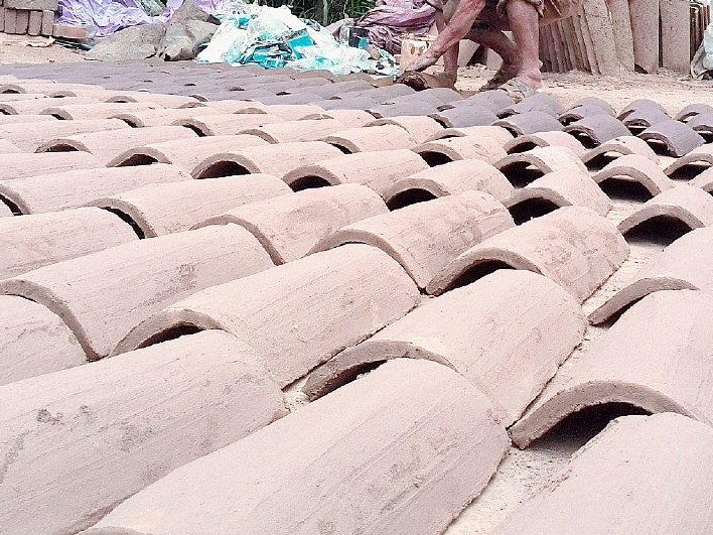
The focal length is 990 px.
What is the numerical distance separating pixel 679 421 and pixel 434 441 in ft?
1.02

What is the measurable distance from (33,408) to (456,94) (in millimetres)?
3929

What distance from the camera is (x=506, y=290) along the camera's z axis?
172 cm

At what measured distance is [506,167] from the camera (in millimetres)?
3101

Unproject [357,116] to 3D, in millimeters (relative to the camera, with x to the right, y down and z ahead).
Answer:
(2, -557, 3626)

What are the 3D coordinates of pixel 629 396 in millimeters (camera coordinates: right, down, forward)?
(357, 168, 1291)

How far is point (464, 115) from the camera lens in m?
3.93

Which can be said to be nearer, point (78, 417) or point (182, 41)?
point (78, 417)

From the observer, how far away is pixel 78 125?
303 centimetres

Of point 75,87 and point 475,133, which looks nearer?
point 475,133

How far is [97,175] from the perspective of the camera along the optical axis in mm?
2364

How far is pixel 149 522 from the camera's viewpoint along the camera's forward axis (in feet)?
2.90

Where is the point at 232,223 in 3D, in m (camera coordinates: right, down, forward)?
(-0.25, -0.09, 2.03)

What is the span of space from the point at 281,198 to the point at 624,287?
78cm

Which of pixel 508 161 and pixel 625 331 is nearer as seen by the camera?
pixel 625 331

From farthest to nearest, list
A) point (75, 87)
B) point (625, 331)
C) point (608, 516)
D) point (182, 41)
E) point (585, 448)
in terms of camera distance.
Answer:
point (182, 41)
point (75, 87)
point (625, 331)
point (585, 448)
point (608, 516)

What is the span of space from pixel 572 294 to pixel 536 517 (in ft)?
3.21

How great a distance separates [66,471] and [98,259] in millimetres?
673

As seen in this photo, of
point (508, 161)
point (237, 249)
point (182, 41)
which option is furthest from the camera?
point (182, 41)

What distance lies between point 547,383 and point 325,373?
377 mm

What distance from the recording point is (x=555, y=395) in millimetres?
1349

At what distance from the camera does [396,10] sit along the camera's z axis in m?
10.3

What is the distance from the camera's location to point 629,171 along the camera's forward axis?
2.91m
